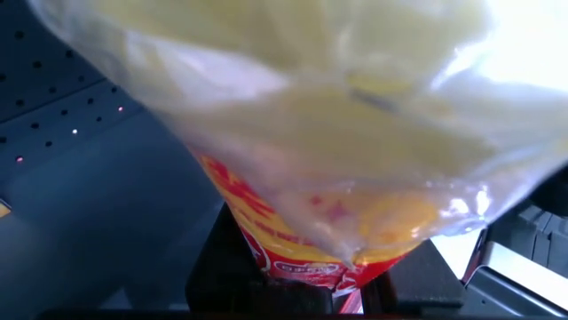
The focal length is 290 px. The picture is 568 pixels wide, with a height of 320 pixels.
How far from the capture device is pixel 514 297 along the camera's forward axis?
0.410 m

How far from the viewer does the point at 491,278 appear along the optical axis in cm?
42.1

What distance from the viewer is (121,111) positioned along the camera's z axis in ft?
1.033

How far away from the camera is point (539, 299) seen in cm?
40.1

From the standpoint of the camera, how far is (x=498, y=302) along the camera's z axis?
0.420m
